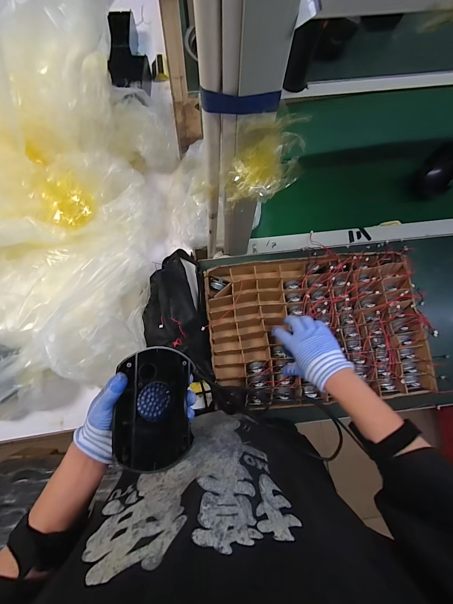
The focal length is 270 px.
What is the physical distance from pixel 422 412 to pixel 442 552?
138.4 centimetres

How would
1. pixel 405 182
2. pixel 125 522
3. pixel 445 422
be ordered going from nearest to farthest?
pixel 125 522
pixel 405 182
pixel 445 422

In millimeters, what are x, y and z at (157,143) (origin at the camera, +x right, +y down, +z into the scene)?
(-162, -373, 642)

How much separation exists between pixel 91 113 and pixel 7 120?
15.1 centimetres

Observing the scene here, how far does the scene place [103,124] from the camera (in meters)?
0.557

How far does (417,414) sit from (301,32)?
156.6 centimetres

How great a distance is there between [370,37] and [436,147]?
484mm

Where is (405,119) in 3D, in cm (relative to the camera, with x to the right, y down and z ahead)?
(47.0, -48.2, 71.9)

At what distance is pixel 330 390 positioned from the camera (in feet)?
1.413

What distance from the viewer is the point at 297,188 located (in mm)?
925

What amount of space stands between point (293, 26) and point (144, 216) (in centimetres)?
47.3

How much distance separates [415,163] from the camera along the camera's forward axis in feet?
2.328

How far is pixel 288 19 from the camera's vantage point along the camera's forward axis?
19.7 cm

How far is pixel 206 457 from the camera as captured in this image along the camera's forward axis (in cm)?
32.3

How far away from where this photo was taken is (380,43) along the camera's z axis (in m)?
0.848

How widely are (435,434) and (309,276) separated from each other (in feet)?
4.327

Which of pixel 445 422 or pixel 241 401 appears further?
pixel 445 422

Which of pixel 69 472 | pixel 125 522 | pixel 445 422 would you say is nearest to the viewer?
pixel 125 522

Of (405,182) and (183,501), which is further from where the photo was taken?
(405,182)

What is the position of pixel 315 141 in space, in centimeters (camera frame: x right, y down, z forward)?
(28.2, -50.7, 86.1)

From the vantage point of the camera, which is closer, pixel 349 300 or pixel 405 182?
pixel 349 300

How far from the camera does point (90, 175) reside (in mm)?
550

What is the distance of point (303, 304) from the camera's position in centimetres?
60.8
